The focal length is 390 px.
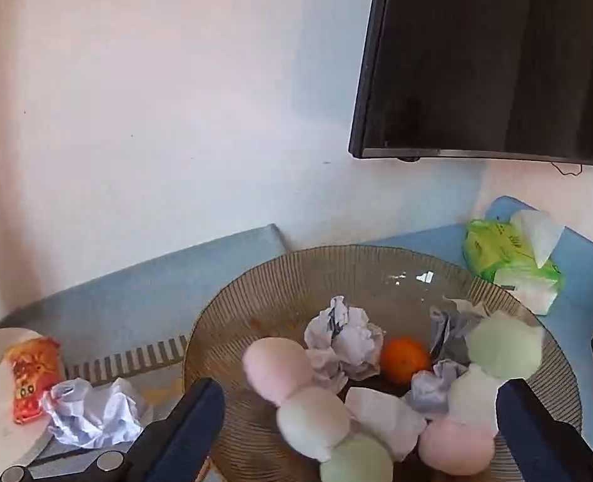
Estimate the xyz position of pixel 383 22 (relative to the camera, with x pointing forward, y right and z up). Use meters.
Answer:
(0.254, 0.059, 0.168)

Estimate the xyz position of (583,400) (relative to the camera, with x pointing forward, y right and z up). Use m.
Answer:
(0.275, 0.277, -0.153)

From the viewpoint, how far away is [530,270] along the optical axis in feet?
1.222

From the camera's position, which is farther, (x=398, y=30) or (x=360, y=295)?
(x=360, y=295)

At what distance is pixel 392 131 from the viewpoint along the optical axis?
1.006ft

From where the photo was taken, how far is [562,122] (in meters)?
0.420

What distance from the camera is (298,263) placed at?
330 millimetres

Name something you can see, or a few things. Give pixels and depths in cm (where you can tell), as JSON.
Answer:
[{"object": "orange", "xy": [406, 357], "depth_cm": 28.2}, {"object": "ribbed glass bowl", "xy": [249, 335]}, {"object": "snack packet", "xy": [30, 379]}]

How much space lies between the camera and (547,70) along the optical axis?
354 millimetres

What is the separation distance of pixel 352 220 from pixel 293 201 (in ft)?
0.304

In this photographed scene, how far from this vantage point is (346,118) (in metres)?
0.406

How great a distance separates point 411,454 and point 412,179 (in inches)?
14.11

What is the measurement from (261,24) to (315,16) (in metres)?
0.055

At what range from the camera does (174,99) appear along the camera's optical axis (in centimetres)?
31.6

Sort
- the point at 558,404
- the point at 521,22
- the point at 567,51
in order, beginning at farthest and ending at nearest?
the point at 567,51, the point at 521,22, the point at 558,404

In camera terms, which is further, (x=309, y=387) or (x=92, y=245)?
(x=92, y=245)

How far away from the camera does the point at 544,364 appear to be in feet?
0.785

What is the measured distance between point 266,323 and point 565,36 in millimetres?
480
